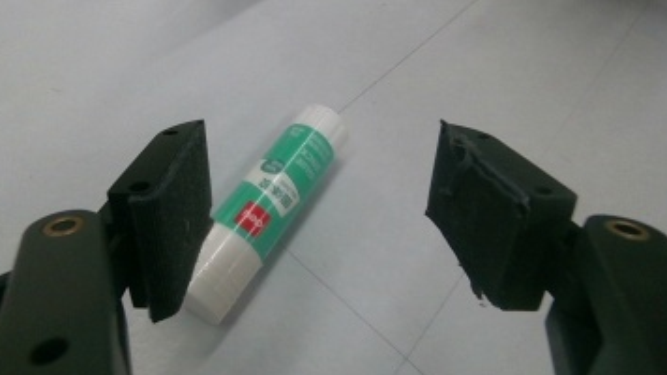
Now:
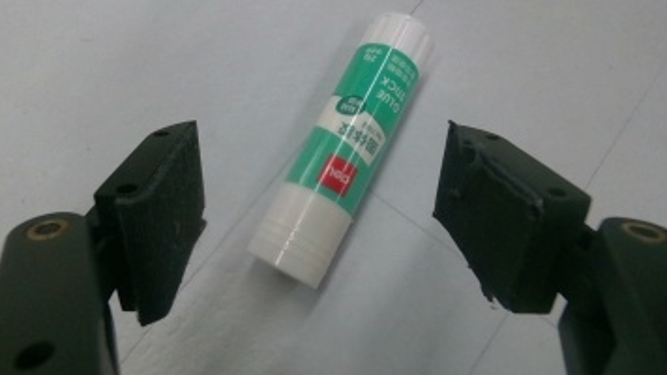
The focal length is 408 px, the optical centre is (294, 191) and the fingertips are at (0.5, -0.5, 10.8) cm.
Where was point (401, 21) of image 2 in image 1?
[323, 111]
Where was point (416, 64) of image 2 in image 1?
[332, 145]
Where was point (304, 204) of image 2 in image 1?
[222, 240]
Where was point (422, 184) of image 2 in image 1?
[331, 248]
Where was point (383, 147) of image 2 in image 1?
[296, 205]
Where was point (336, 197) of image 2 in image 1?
[249, 238]
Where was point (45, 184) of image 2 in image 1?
out of view
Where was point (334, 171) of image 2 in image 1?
[250, 215]
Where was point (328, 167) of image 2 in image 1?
[248, 212]
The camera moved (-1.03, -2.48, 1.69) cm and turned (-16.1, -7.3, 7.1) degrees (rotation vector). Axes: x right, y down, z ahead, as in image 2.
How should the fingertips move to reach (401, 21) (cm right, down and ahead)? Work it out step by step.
In image 1: (323, 111)
Lens distortion: small
Corrected for the turn = (323, 111) rotated by (16.1, 7.3, -7.1) degrees = (363, -28)
Disparity in y = -28 - 21 = -49 px
Pixels from centre = -28 - 191 = -219 px
Depth = (focal length * move down - pixels from centre * move ahead) / disparity = (408 * (-2.48) - (-219) * 1.69) / (-49) = (-1011.84 - (-370.11)) / (-49) = -641.73 / (-49) = 13.1 cm
Right of the camera = (x - centre x) * depth / focal length = (401 - 294) * 13.1 / 408 = 3.4 cm
Down from the camera = (y - centre y) * depth / focal length = (21 - 191) * 13.1 / 408 = -5.5 cm
Offset = (right, down, depth) - fingertips = (3.4, -5.5, 13.1) - (0.5, -0.5, 10.8) = (2.9, -5.0, 2.3) cm
Between the fingers? no
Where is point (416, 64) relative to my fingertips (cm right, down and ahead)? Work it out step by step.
In image 1: (332, 145)
Lens distortion: small
Corrected for the turn = (332, 145) rotated by (16.1, 7.3, -7.1) degrees = (376, 11)
Disparity in y = 11 - 64 = -53 px
Pixels from centre = 11 - 191 = -180 px
Depth = (focal length * move down - pixels from centre * move ahead) / disparity = (408 * (-2.48) - (-180) * 1.69) / (-53) = (-1011.84 - (-304.2)) / (-53) = -707.64 / (-53) = 13.4 cm
Right of the camera = (x - centre x) * depth / focal length = (416 - 294) * 13.4 / 408 = 4.0 cm
Down from the camera = (y - centre y) * depth / focal length = (64 - 191) * 13.4 / 408 = -4.2 cm
Offset = (right, down, depth) - fingertips = (4.0, -4.2, 13.4) - (0.5, -0.5, 10.8) = (3.5, -3.7, 2.6) cm
Between the fingers? no
